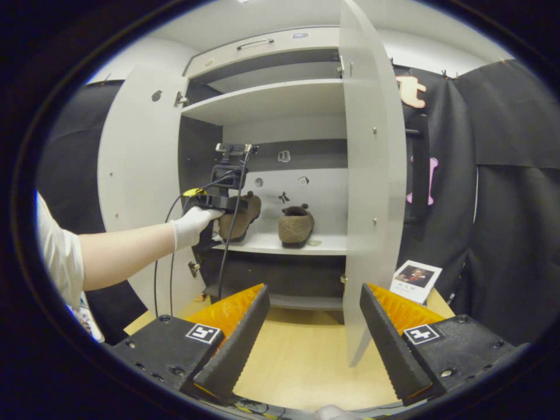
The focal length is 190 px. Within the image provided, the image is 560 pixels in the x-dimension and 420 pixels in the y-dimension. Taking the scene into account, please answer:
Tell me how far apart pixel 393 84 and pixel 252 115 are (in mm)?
596

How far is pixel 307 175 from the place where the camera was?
676 millimetres

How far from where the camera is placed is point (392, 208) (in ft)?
0.429

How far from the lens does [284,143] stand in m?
0.667

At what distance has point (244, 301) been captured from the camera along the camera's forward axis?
119mm

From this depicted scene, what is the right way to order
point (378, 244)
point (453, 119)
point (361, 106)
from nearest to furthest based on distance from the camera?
point (378, 244) → point (361, 106) → point (453, 119)

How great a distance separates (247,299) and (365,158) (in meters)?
0.217

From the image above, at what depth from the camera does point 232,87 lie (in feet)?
1.911

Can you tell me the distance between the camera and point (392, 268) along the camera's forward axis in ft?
0.465

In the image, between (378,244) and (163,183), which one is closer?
(378,244)

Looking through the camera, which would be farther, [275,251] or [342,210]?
[342,210]

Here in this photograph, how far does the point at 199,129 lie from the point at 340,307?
0.798 metres

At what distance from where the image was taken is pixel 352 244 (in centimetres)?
34.0

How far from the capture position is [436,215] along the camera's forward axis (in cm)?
74.3

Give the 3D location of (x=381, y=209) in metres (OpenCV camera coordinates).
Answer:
(0.091, -0.001, 0.149)

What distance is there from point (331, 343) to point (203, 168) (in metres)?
0.787

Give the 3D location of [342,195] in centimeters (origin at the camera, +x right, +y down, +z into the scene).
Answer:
(22.8, -6.3, 65.8)

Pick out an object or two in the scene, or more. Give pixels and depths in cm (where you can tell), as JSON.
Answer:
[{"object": "resting shoe", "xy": [295, 224], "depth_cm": 45.2}, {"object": "wooden floor", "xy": [301, 356]}, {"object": "black cloth wall", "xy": [522, 205]}, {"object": "small picture card", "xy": [416, 279], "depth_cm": 52.6}]
